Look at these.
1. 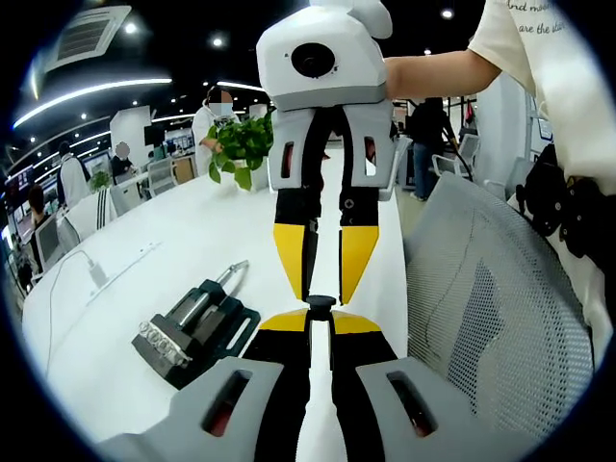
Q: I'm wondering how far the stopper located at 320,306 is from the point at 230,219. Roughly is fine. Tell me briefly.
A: My estimate is 48 cm.
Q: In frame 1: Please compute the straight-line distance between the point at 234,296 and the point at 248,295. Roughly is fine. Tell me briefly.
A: Somewhere around 2 cm.
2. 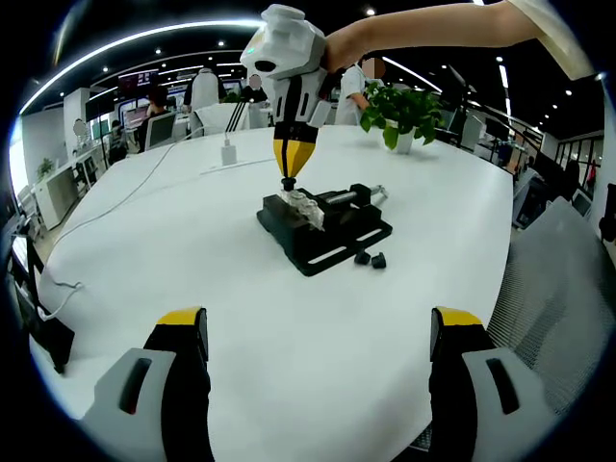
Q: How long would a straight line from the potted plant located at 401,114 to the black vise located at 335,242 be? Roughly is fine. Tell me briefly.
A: Best guess: 64 cm.
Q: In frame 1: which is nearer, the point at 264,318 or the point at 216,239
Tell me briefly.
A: That would be the point at 264,318.
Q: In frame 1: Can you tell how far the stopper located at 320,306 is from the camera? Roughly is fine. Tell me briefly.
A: Looks like 11 cm.
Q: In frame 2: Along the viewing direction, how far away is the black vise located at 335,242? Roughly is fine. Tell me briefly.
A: Depth: 24 cm.
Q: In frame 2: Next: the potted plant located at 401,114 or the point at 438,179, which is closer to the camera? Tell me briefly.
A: The point at 438,179 is closer to the camera.
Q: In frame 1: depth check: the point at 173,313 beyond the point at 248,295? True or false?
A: False.
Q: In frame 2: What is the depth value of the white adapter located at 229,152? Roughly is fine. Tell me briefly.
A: It's 46 cm away.
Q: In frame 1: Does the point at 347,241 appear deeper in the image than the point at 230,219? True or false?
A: False.
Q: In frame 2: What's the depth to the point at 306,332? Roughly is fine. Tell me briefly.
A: 15 cm.
